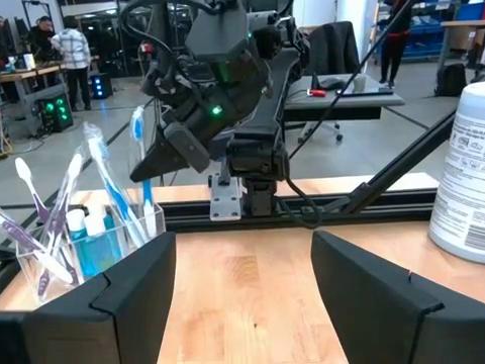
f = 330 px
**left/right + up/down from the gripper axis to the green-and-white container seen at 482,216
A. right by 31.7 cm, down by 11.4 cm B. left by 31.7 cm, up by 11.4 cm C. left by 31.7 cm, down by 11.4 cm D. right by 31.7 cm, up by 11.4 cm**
A

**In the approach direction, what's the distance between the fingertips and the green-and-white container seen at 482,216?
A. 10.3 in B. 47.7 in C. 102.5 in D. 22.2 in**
A

